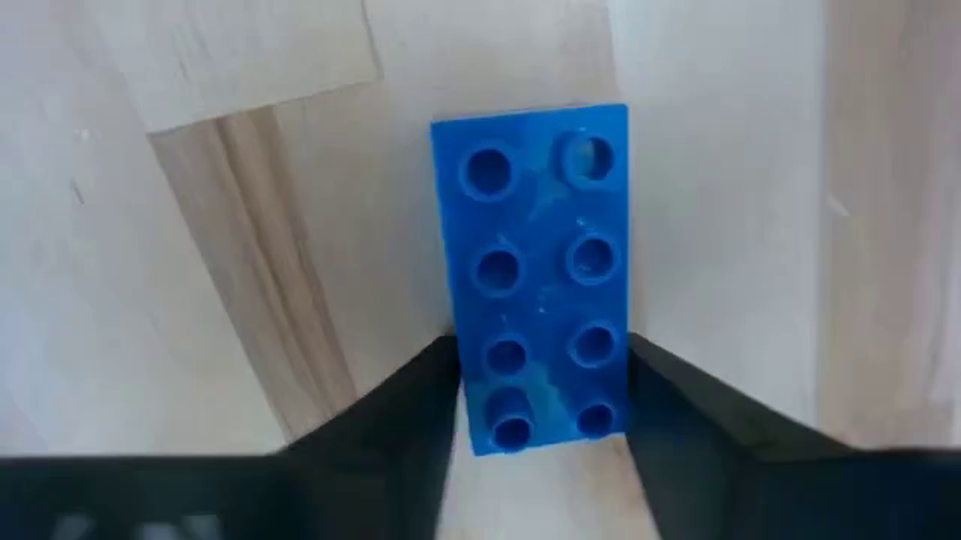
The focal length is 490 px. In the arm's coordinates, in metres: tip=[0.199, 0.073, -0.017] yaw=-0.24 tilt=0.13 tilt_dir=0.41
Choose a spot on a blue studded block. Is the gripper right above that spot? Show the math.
Blue studded block: at (535, 257)
Where the gripper would land: (534, 355)
Offset right in the image ≈ -0.004 m
Offset up in the image ≈ 0.028 m
Image right, in the arm's axes = (cos(yaw), sin(yaw)) = (cos(-0.24), sin(-0.24)) = (0.971, -0.238)
Image up, in the arm's axes = (-sin(yaw), cos(yaw)) = (0.238, 0.971)
Move = offset right · image right + offset up · image up = -0.004 · (0.971, -0.238) + 0.028 · (0.238, 0.971) = (0.003, 0.028) m
Goal = tip + move = (0.199, 0.073) + (0.003, 0.028) = (0.202, 0.101) m
Length of the move = √(0.003² + 0.028²) = 0.028 m
Lined up (within 0.02 m)? 0.028 ≥ 0.02, so no
